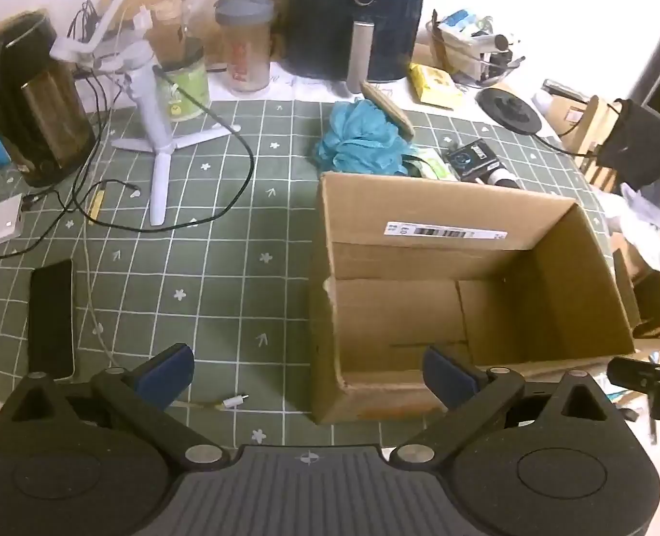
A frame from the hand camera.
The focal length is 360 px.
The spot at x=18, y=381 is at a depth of 29 cm.
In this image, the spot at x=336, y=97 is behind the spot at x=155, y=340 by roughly 24 cm.
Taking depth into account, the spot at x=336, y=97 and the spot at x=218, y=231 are 34 cm apart.
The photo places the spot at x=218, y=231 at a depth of 42 cm.
